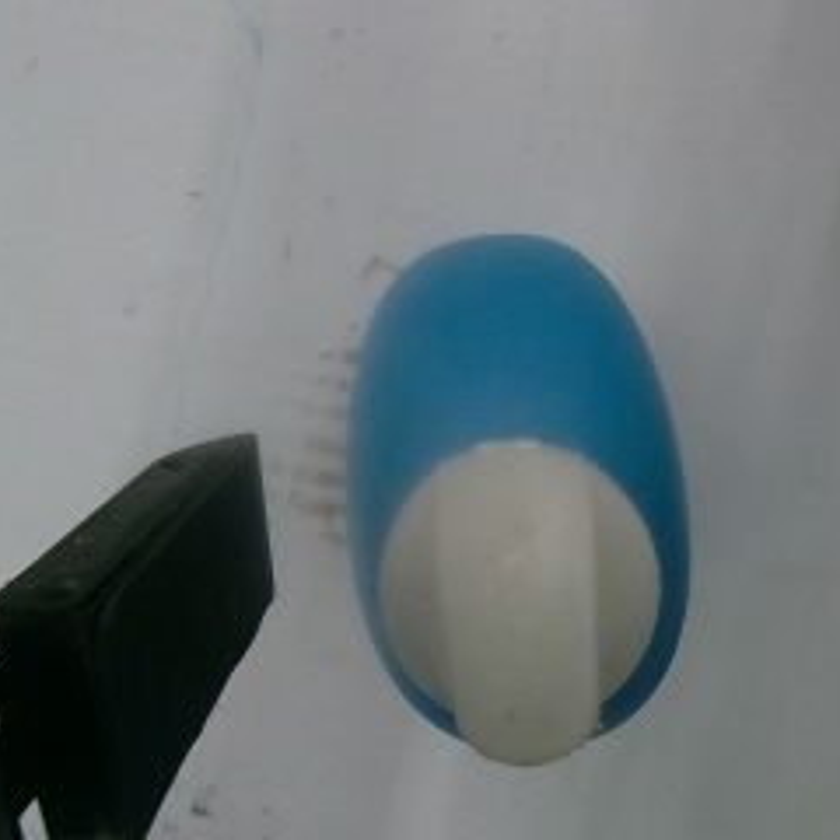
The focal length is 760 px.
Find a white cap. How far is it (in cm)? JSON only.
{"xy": [519, 558], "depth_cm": 8.2}
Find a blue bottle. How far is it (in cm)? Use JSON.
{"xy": [519, 498], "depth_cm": 8.5}
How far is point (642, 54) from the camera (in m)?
0.267
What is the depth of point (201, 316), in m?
0.275
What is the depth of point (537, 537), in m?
0.083
